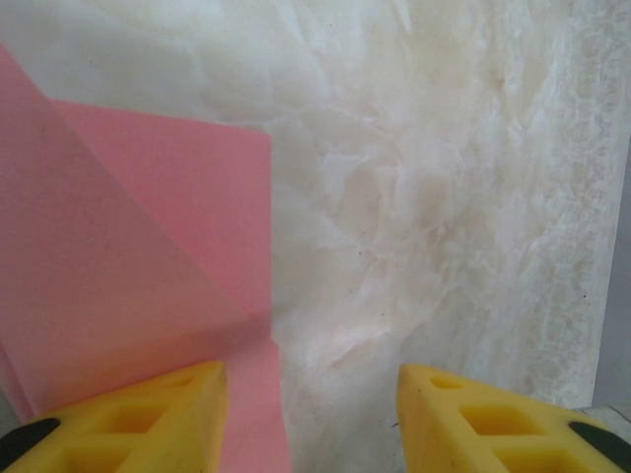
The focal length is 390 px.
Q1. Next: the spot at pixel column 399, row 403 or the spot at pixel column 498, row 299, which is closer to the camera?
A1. The spot at pixel column 399, row 403.

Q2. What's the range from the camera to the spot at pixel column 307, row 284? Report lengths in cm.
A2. 11.5 centimeters.

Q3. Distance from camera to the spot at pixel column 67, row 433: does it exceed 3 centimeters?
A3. Yes.

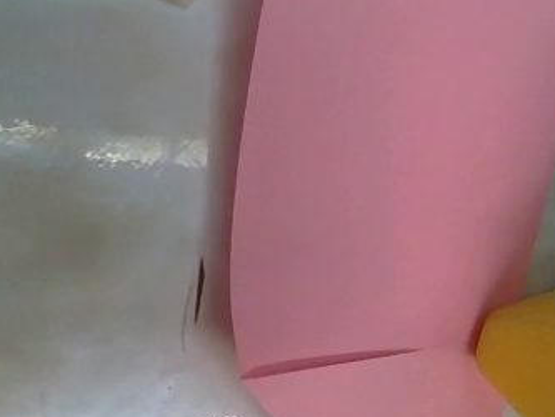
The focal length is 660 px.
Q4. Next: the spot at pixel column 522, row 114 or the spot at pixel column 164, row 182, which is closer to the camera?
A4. The spot at pixel column 164, row 182.

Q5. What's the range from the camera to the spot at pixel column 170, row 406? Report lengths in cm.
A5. 13.2 centimeters.

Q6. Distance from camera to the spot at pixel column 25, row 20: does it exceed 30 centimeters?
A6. No.

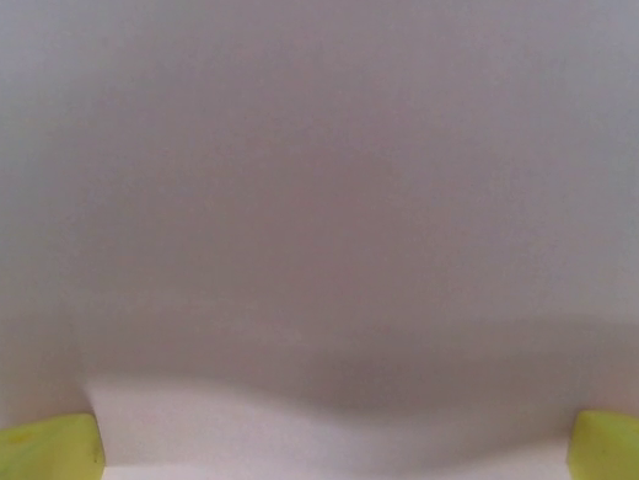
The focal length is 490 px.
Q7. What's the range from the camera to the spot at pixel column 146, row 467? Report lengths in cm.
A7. 9.3 centimeters.

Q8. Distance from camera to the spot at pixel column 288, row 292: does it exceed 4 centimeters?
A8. Yes.

